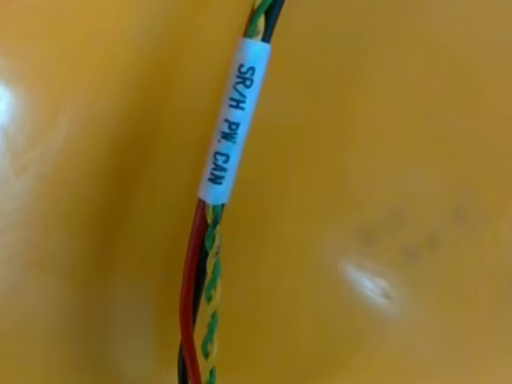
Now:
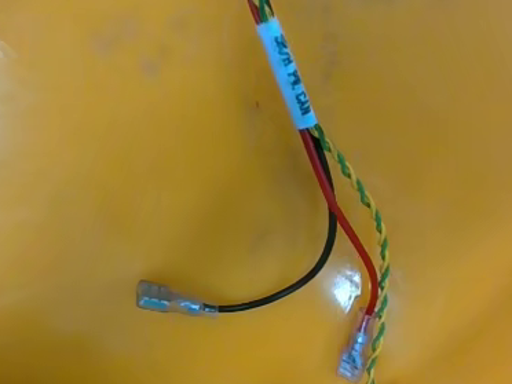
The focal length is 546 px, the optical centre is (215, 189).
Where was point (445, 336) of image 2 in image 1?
out of view
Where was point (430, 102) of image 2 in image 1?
out of view
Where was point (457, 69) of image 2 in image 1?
out of view
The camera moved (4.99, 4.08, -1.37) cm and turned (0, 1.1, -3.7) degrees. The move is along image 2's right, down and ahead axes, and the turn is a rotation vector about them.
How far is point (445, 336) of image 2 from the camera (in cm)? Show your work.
Same point in image 1: out of view, so can't triangulate
Depth ≈ 16.2 cm
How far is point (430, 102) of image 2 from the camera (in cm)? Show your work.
Same point in image 1: out of view, so can't triangulate
Depth ≈ 12.8 cm
